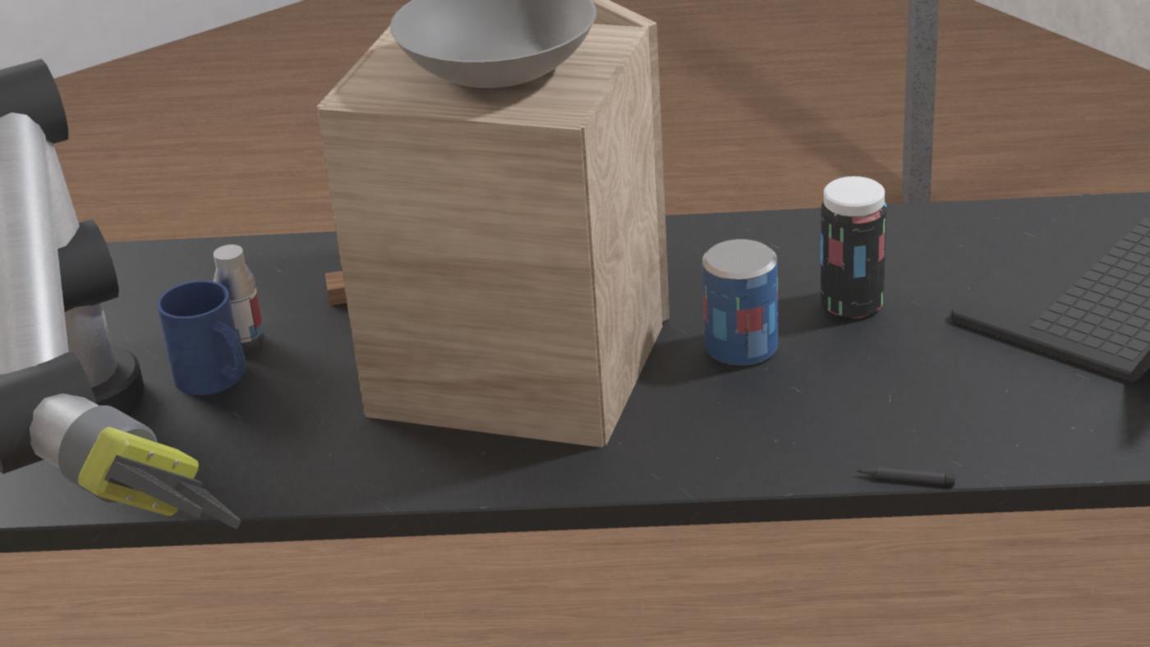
Let me know the depth of the bottle seen at x=241, y=296. [m] 1.92
Which lies at the greater depth: the spot at x=733, y=621 or the can seen at x=740, y=302? spot at x=733, y=621
Which is nearer to the camera, would you say: the bowl seen at x=491, y=38 or the spot at x=457, y=556? bowl seen at x=491, y=38
How far away from the viewer does the spot at x=397, y=24 sit in m? 1.70
If I'm looking through this camera, how far away is the mug seen at x=201, y=337 in m? 1.86
Which one's nearer, the spot at x=127, y=535 or the spot at x=264, y=236? spot at x=127, y=535
More than 4 m between the camera and the spot at x=1141, y=571? no
Say the depth of the spot at x=183, y=296. [m] 1.91
